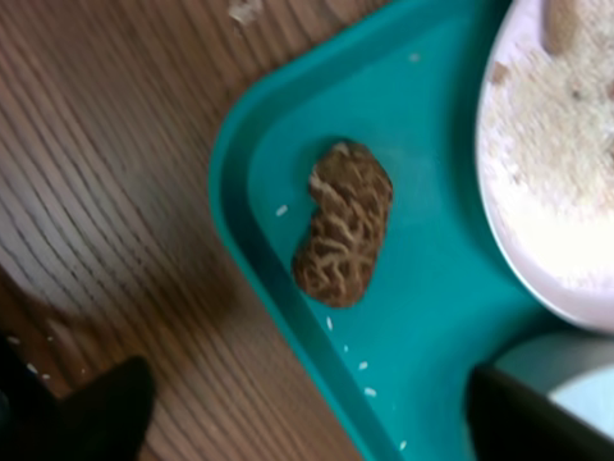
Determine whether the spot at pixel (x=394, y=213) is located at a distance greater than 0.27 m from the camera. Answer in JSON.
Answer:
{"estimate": false}
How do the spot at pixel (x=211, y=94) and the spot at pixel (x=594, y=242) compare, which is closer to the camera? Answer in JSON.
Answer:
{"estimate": "spot at pixel (x=211, y=94)"}
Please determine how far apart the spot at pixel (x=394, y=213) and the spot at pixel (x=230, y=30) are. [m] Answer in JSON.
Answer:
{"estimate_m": 0.102}
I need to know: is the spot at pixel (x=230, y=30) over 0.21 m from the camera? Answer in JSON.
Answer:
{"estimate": false}
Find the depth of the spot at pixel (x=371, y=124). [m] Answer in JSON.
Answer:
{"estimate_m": 0.177}
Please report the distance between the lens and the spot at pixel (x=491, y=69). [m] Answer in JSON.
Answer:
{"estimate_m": 0.163}
